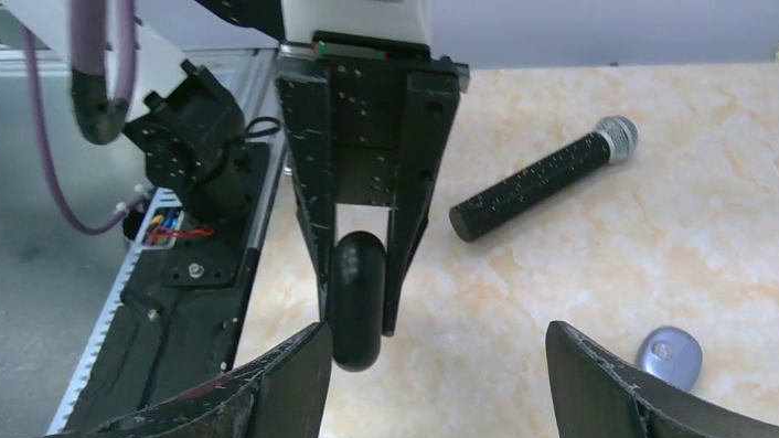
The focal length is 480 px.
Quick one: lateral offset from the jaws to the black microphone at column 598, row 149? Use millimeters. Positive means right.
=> +160
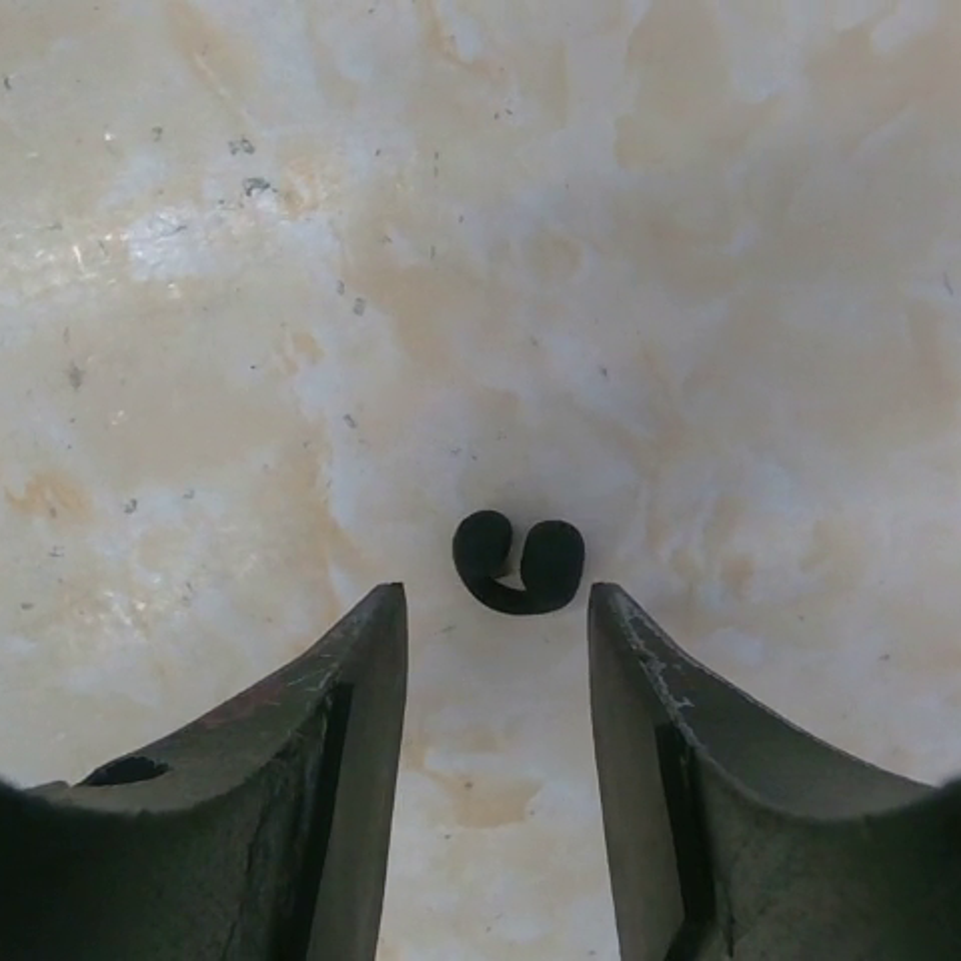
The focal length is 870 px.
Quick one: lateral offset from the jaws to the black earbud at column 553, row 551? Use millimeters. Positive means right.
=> +10
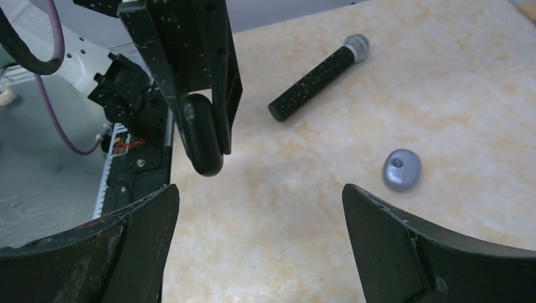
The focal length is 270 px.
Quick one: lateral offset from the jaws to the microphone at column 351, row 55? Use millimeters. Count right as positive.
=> +157
